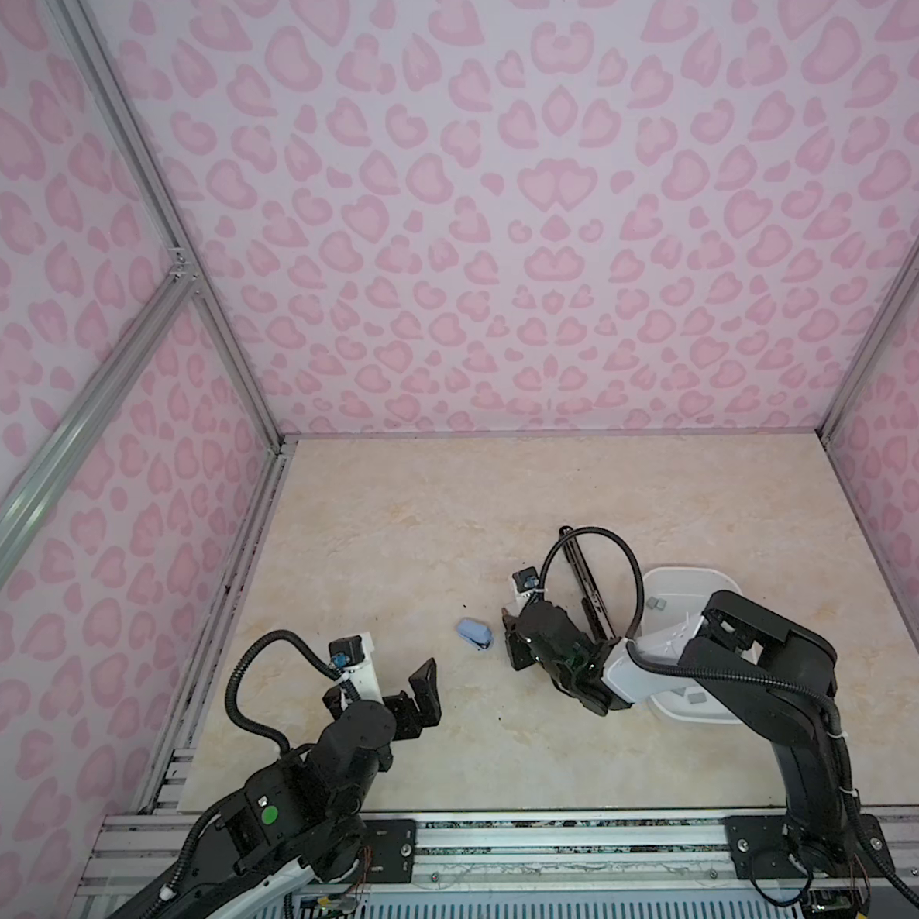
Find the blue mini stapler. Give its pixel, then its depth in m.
(480, 635), 0.915 m
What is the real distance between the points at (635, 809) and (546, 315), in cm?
80.3
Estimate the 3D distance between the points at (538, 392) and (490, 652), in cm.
53.1
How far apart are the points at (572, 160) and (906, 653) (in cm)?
93.1
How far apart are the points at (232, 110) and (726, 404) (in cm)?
99.2
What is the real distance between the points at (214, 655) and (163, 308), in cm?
55.0
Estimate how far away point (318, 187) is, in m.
0.886
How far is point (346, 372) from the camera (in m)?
1.143
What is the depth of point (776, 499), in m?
1.127
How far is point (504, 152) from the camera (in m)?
0.858
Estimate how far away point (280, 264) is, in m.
0.979
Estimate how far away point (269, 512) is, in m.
1.136
